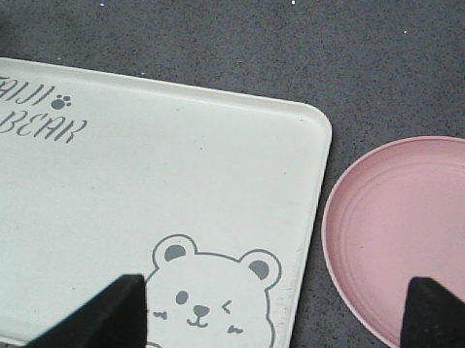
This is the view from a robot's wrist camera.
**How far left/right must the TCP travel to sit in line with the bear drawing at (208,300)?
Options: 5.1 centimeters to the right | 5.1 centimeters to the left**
5.1 centimeters to the left

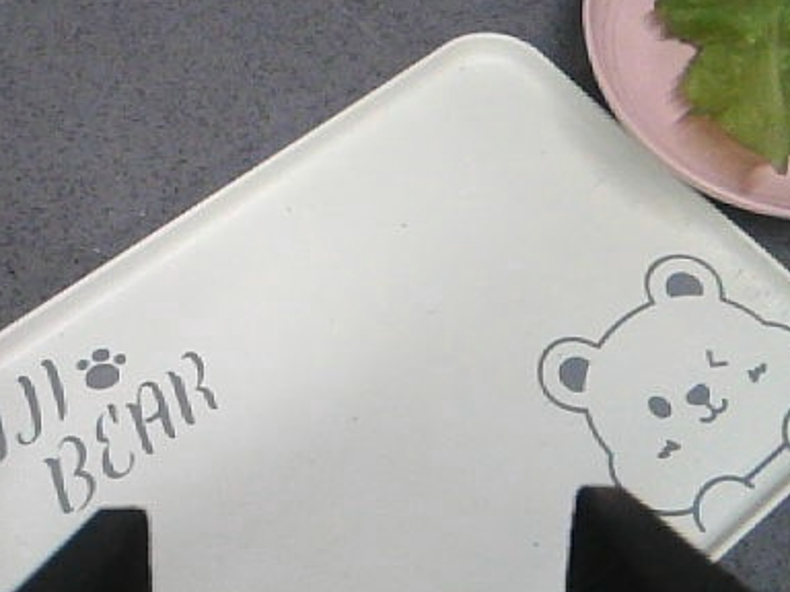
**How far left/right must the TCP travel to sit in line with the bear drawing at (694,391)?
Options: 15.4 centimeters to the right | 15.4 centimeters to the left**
15.4 centimeters to the right

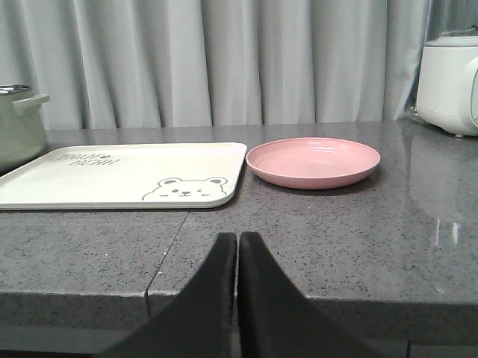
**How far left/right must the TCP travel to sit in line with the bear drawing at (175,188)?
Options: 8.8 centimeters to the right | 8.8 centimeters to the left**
8.8 centimeters to the left

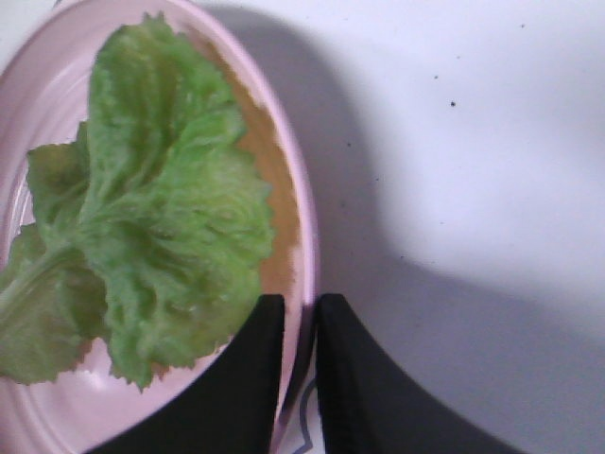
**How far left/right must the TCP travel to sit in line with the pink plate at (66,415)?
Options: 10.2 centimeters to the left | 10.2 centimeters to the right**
10.2 centimeters to the left

